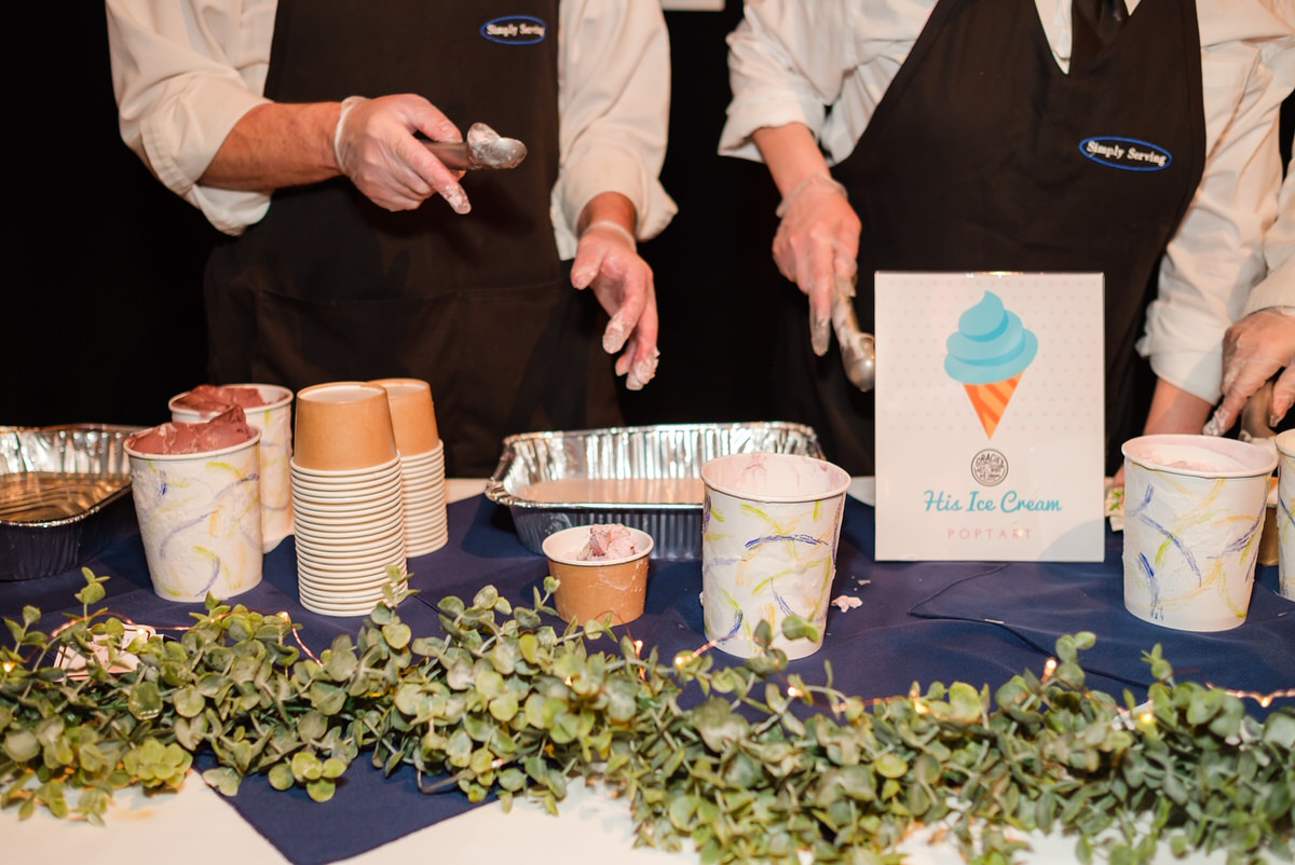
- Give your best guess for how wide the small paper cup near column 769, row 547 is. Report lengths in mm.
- approximately 100 millimeters
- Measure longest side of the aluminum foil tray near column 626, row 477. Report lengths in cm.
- approximately 32.8 centimeters
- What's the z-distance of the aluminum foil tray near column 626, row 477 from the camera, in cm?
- approximately 163.0 centimeters
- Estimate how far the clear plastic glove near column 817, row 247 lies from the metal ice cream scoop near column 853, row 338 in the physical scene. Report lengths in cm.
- approximately 21.7 centimeters
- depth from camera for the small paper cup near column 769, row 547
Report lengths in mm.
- approximately 1209 millimeters
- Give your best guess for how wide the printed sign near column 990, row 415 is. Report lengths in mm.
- approximately 192 millimeters
